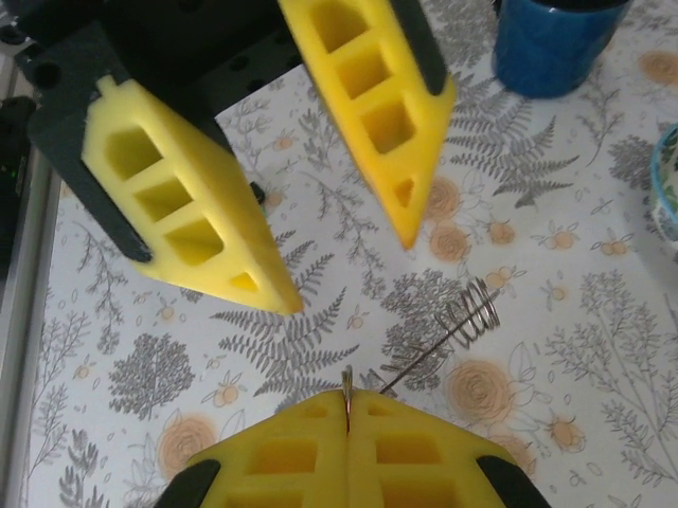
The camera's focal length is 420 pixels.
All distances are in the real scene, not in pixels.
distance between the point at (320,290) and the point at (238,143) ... 16 cm
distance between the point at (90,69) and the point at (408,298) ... 24 cm
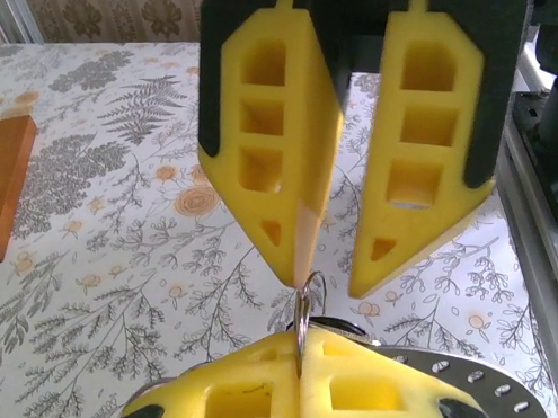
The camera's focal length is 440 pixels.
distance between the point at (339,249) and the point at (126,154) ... 25 cm
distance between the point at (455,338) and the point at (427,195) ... 21 cm
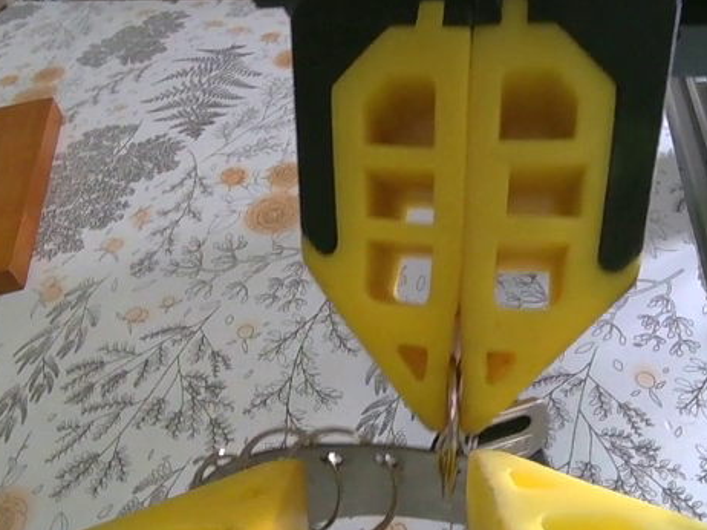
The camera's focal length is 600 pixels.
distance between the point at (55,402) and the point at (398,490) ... 26 cm
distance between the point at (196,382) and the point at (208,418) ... 2 cm
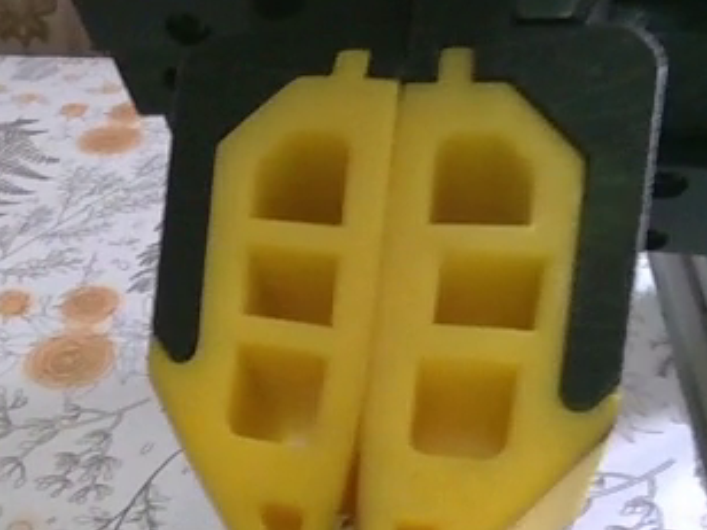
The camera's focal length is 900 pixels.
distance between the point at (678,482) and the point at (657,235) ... 22 cm
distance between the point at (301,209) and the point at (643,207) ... 4 cm
